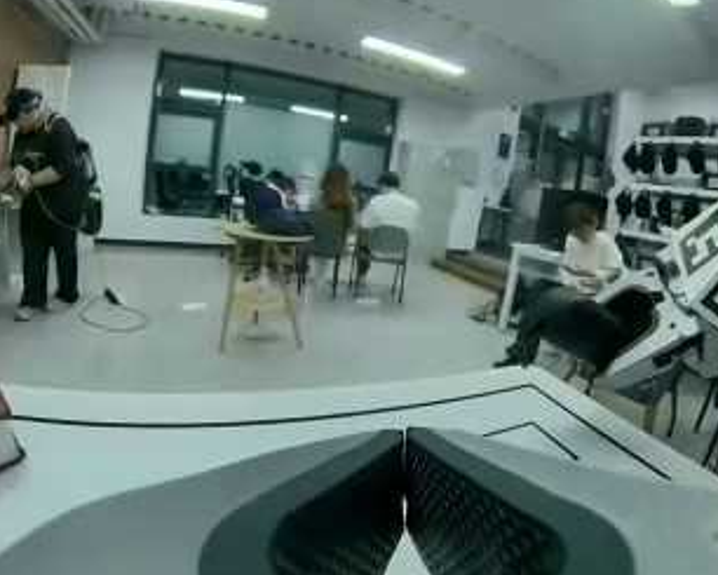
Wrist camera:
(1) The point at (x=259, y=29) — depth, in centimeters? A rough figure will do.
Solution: 381 centimeters
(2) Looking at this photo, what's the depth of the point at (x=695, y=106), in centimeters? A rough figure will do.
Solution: 268 centimeters
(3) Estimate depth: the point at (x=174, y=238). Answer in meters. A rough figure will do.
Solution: 4.62 meters
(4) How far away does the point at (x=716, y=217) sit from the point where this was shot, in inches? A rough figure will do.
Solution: 8 inches
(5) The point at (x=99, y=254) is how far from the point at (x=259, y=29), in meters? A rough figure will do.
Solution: 3.35 meters
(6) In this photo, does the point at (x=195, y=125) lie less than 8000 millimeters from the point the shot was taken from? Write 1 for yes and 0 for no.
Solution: 1
